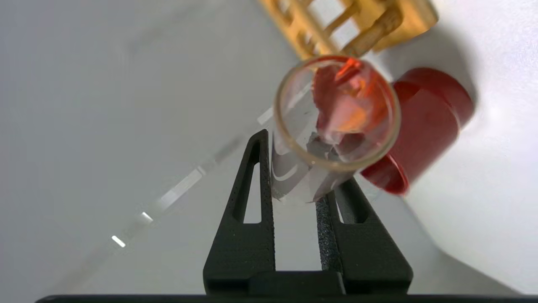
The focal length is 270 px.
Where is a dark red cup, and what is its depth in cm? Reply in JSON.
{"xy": [424, 126], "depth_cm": 20.8}
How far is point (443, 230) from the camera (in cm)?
42.5
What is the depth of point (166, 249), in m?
0.390
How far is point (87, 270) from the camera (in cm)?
36.9
